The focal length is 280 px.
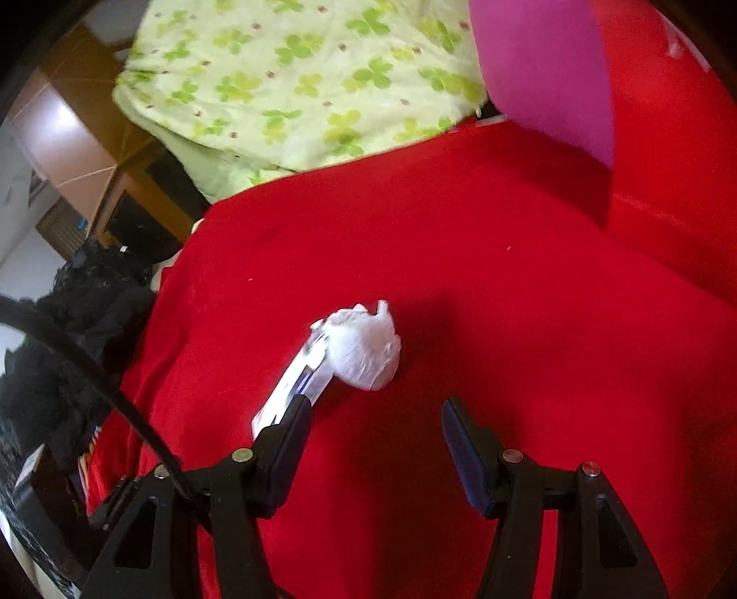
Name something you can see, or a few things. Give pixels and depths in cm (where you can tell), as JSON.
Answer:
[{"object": "paper ball", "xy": [363, 349], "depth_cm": 17.4}, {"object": "carton", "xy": [295, 392]}]

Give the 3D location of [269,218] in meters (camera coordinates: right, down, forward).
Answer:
(-0.181, -0.186, 0.448)

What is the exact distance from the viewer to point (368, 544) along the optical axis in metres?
0.140

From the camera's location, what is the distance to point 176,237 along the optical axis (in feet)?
2.428

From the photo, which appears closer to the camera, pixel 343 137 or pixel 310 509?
pixel 310 509

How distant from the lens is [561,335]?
0.501ft

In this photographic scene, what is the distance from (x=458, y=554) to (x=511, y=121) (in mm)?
528

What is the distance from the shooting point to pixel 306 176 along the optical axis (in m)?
0.468

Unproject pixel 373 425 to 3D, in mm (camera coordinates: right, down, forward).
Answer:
(0, 70, 187)

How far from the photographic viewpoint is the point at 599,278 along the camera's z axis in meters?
0.152

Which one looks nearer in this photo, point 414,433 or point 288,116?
point 414,433

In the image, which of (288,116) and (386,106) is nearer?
(386,106)

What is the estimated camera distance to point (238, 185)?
742 millimetres

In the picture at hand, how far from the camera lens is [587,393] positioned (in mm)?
127

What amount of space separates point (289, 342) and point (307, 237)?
0.554 ft

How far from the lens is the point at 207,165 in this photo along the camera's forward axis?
2.263 ft

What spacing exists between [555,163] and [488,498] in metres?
0.330

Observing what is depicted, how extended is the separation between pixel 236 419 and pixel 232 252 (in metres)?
0.320
